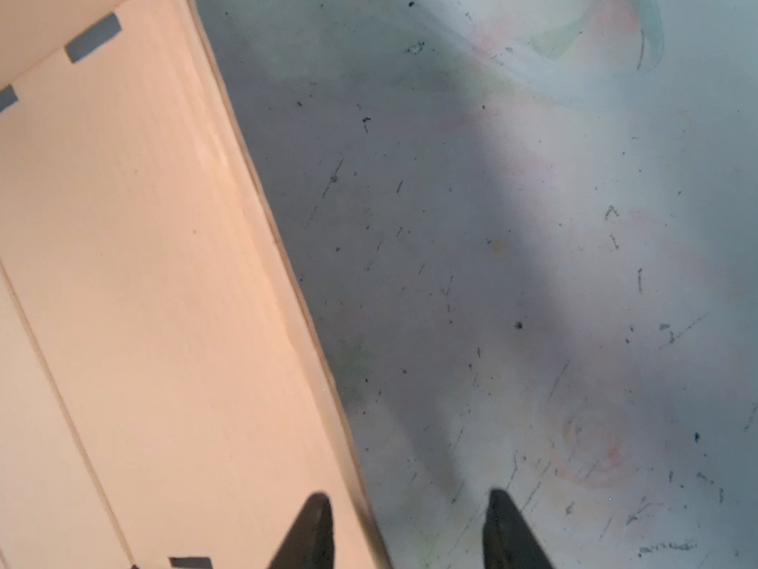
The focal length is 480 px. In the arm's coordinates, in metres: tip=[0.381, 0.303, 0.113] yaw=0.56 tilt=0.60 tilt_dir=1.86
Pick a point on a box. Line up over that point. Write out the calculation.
Box: at (22, 396)
Where the gripper would land: (353, 402)
Offset right in the picture ≈ -0.121 m
Offset up in the picture ≈ 0.004 m
Picture right, in the arm's axes = (cos(yaw), sin(yaw)) = (cos(0.56), sin(0.56)) = (0.847, 0.531)
Picture up, in the arm's axes = (-sin(yaw), cos(yaw)) = (-0.531, 0.847)
Move = offset right × picture right + offset up × picture up = -0.121 × (0.847, 0.531) + 0.004 × (-0.531, 0.847) = (-0.105, -0.061) m
Target = tip + move = (0.381, 0.303) + (-0.105, -0.061) = (0.276, 0.242) m
Distance to move = √((-0.105)² + (-0.061)²) = 0.121 m
Lined up before moving (within 0.02 m)? 0.121 ≥ 0.02, so no
